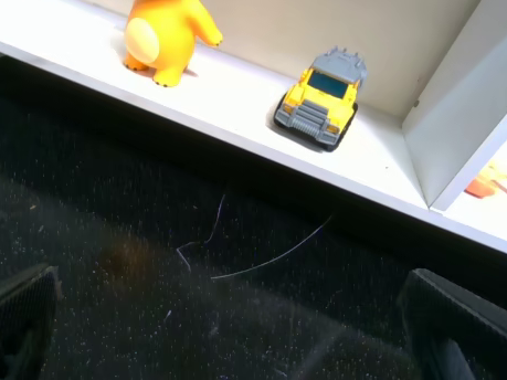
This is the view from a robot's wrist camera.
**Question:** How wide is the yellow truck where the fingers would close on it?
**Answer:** The yellow truck has a width of 5.4 cm.

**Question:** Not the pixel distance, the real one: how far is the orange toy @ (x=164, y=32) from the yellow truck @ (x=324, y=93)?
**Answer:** distance from the orange toy to the yellow truck is roughly 14.5 cm

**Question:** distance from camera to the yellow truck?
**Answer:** In camera coordinates, the yellow truck has a depth of 29.6 cm.

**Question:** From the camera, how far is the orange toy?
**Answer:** The image puts the orange toy at a depth of 30.6 cm.

